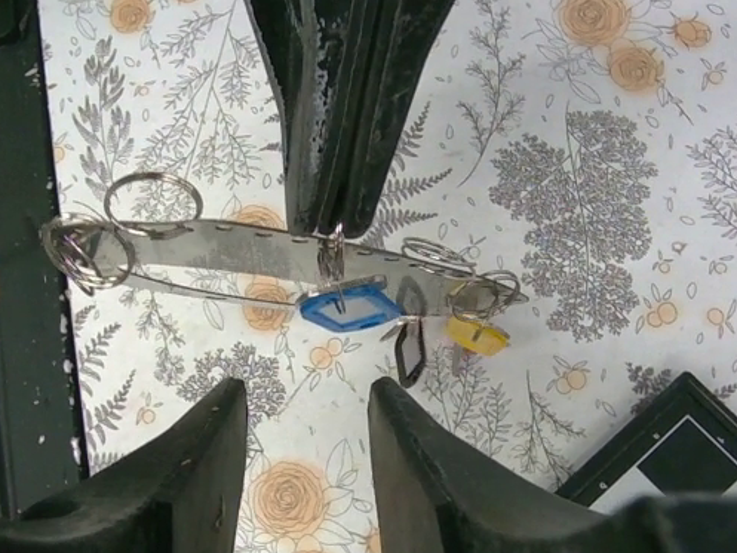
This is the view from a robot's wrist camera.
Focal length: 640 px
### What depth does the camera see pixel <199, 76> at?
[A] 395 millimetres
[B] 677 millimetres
[A]

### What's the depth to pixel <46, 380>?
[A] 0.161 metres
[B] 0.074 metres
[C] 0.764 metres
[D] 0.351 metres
[D]

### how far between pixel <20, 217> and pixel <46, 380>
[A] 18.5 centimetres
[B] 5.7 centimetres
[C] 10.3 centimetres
[C]

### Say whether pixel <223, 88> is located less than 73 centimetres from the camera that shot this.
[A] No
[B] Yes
[B]

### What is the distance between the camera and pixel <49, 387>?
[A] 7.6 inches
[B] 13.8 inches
[B]

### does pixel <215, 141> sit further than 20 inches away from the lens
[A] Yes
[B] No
[B]

